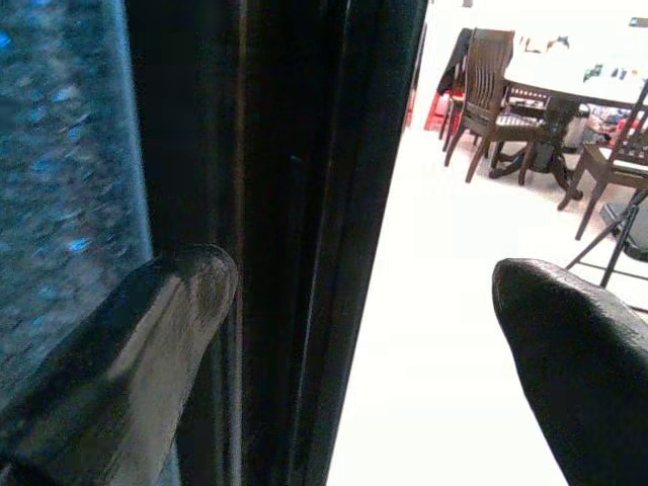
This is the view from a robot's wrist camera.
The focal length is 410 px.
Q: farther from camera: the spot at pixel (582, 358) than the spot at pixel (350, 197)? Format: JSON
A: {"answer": false}
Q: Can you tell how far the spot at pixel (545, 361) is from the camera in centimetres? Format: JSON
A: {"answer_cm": 7.9}
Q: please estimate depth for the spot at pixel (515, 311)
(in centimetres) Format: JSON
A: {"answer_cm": 9.1}
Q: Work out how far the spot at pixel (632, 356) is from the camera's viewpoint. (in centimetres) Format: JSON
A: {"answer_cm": 6.1}
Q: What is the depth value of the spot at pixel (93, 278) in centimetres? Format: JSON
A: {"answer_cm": 11.4}
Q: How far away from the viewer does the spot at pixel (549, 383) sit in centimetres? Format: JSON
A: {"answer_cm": 7.8}
